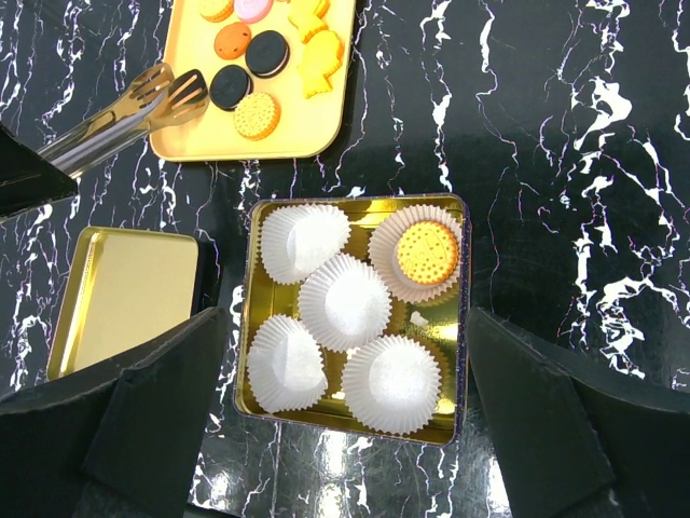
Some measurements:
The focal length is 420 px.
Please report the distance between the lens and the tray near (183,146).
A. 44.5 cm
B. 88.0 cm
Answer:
A. 44.5 cm
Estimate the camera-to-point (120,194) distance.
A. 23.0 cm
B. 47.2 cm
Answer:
B. 47.2 cm
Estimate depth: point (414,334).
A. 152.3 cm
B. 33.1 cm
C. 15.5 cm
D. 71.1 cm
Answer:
B. 33.1 cm
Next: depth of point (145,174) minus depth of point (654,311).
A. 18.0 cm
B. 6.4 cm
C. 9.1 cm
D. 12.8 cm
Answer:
A. 18.0 cm
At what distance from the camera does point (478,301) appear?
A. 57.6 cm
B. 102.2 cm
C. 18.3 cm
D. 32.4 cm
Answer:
D. 32.4 cm
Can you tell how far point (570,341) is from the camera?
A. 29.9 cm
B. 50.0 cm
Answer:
A. 29.9 cm
